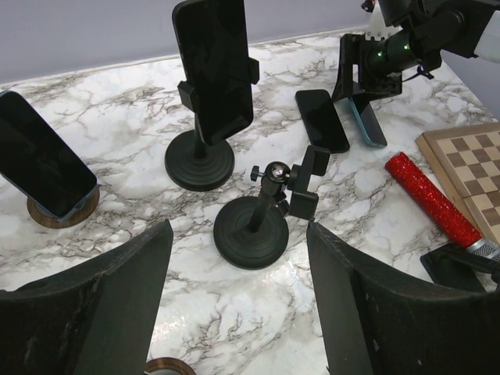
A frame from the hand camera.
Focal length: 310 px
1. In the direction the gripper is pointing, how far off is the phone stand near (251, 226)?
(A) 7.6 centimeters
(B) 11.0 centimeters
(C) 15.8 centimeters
C
